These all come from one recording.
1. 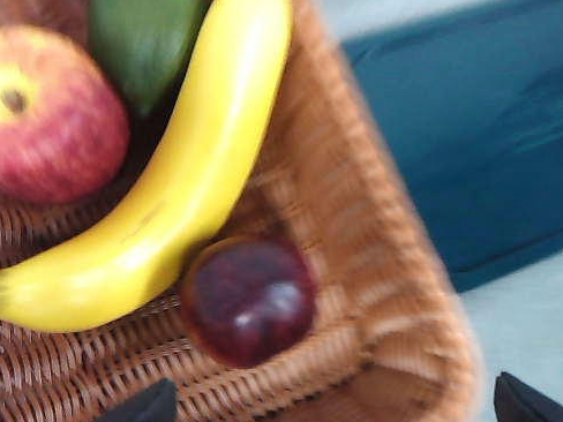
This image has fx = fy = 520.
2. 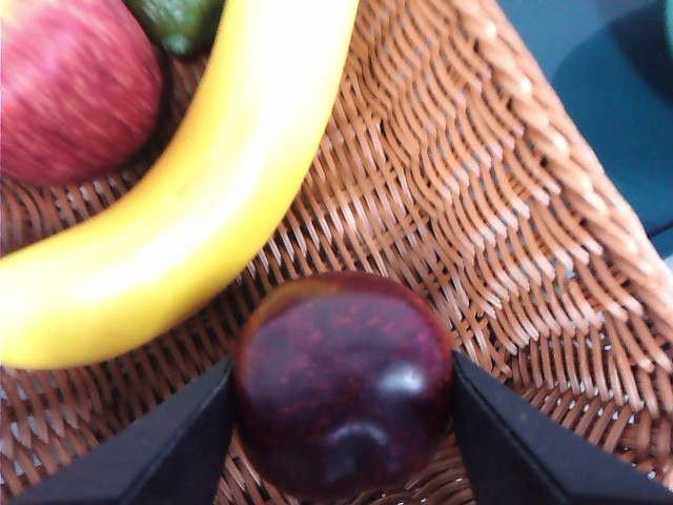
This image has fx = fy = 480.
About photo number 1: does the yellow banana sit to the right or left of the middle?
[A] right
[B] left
B
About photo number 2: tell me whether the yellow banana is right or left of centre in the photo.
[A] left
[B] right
A
